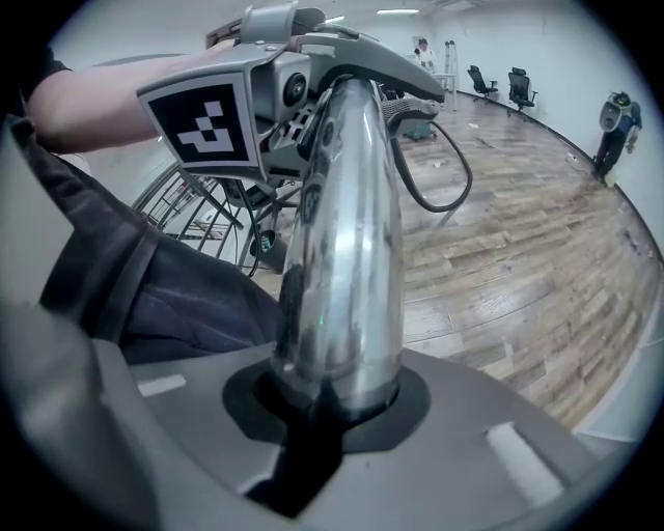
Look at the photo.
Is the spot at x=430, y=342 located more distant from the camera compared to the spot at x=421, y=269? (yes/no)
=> no
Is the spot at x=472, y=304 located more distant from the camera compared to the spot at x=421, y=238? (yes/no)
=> no
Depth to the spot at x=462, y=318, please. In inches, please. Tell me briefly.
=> Depth: 24.0 in.
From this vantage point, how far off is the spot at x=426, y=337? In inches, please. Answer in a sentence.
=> Its depth is about 24.9 in.
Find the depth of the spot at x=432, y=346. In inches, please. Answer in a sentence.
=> It's roughly 23.8 in from the lens.
